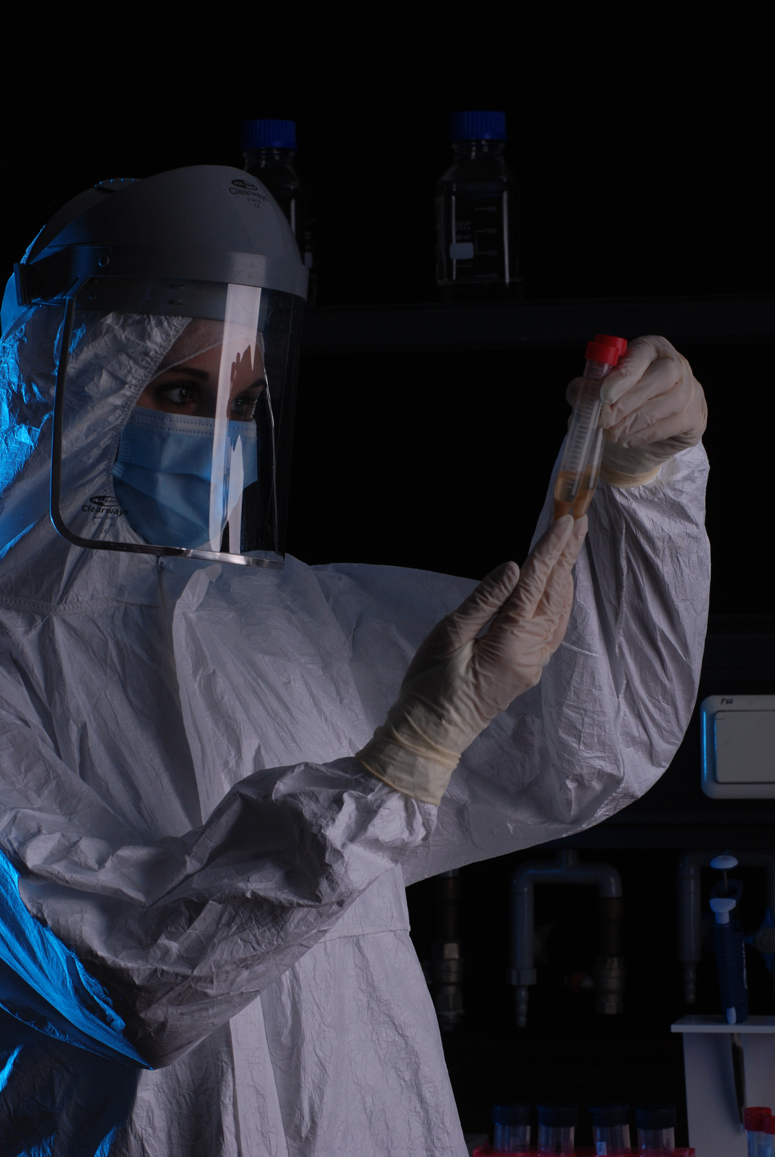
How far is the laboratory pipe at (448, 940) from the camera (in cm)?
269.3
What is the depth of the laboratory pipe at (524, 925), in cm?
267.3
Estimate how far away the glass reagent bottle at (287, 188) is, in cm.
269.6
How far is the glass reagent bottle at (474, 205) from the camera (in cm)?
267.0
